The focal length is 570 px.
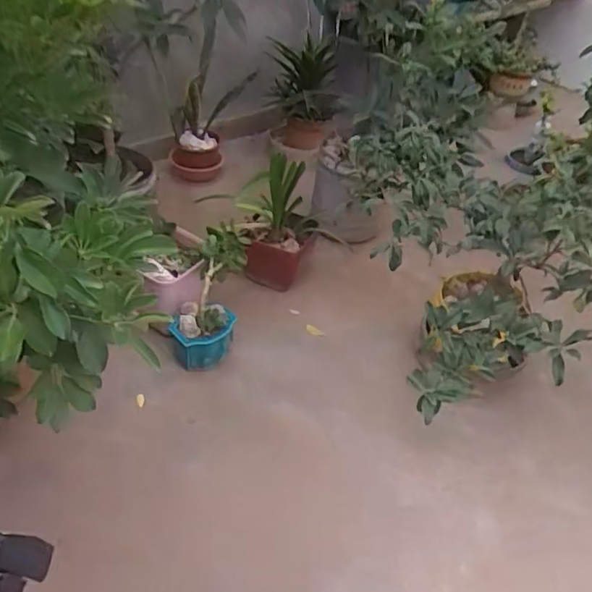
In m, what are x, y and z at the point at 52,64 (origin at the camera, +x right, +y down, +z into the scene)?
(-0.314, -0.298, 0.729)

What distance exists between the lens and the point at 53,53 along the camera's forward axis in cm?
70.9

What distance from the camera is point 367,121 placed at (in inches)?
62.78

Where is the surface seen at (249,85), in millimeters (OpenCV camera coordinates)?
(-205, -925, 2479)

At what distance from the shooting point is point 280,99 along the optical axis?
9.064 feet

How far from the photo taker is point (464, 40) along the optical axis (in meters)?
1.709

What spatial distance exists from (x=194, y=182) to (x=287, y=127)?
1.737 feet

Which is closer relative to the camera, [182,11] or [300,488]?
[300,488]

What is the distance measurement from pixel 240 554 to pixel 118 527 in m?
0.304

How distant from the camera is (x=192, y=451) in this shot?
5.125 ft

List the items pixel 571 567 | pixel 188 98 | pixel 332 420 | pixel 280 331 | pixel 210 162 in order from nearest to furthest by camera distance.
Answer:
pixel 571 567, pixel 332 420, pixel 280 331, pixel 188 98, pixel 210 162

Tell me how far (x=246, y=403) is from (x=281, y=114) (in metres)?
1.579

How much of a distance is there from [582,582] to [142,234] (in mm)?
1318

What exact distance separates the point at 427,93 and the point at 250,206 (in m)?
0.659

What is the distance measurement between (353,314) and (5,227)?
1.498 metres

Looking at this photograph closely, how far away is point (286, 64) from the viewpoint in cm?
263.6

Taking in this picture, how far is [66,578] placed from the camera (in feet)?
4.119

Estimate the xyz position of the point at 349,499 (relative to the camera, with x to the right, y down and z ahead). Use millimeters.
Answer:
(142, 535, 1489)

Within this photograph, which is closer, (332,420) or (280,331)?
(332,420)

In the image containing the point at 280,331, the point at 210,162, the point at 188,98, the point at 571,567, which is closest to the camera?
the point at 571,567

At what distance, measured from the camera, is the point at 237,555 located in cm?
138.1

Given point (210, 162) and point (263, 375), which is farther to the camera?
point (210, 162)

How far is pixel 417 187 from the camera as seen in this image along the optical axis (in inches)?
49.06
